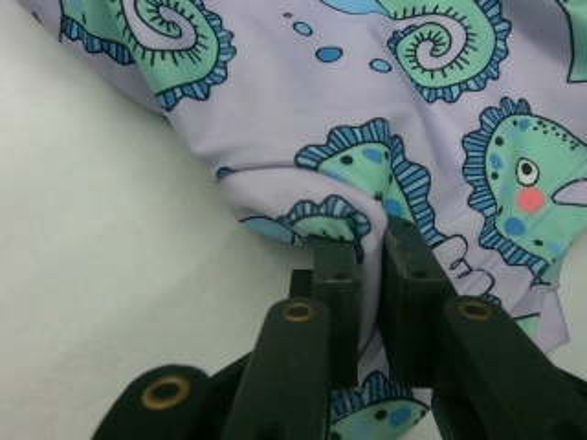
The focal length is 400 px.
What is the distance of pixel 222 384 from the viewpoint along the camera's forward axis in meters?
0.063

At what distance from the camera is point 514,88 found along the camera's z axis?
0.121 m

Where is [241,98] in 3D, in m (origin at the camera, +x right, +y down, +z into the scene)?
(-0.012, -0.028, 0.094)

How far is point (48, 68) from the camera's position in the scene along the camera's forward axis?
14.1 centimetres

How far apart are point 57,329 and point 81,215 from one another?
0.109 feet

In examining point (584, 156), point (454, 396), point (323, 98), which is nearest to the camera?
point (454, 396)

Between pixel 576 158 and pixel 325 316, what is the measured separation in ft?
0.345

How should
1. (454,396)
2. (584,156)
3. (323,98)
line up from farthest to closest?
(584,156) > (323,98) > (454,396)

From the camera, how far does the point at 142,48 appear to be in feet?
0.301

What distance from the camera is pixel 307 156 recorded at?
92 millimetres

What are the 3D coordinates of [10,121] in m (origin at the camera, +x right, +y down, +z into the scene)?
(-0.088, -0.031, 0.133)

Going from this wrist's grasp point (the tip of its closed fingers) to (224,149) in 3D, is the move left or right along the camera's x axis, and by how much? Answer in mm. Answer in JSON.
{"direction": "left", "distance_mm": 35}

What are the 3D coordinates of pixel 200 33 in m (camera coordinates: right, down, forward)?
(-0.022, -0.044, 0.096)

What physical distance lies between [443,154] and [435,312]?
55 mm

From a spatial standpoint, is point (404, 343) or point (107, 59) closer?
point (404, 343)

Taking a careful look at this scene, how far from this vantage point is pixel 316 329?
6.6 centimetres

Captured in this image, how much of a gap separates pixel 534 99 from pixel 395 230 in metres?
0.074

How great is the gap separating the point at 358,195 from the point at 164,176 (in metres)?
0.073

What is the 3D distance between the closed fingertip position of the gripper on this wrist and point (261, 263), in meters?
0.034

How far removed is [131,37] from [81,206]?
5.7 cm

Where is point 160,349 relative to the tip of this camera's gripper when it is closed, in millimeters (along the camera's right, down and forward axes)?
(-58, 29, 5)

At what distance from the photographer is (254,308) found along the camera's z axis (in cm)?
12.6

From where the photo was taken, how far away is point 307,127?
3.71 inches

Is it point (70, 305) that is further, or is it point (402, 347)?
point (70, 305)

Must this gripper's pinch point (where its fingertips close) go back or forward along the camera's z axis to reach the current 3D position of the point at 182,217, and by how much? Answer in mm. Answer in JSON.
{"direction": "forward", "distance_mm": 19}

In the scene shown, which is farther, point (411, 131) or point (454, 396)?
point (411, 131)

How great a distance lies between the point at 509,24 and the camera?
12.0cm
